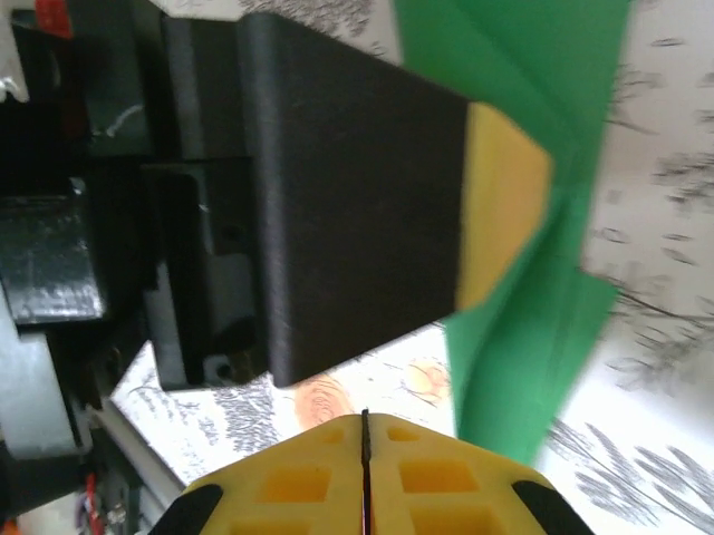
From the viewpoint of this shot, is the point at column 133, row 110 under 20 cm away?
Yep

Depth-wise, the point at column 270, row 359 or the paper at column 523, row 334: which comes first?
point at column 270, row 359

In this picture, how far from the camera is the point at column 321, row 323 (centimeters)? Leave out the unit.
7.3

Okay, the point at column 671, row 293 versus the point at column 398, row 270: which one's closer to the camera?
point at column 398, row 270

Could you figure out which of the point at column 625, row 232 and the point at column 486, row 167 is farther away?
point at column 625, row 232

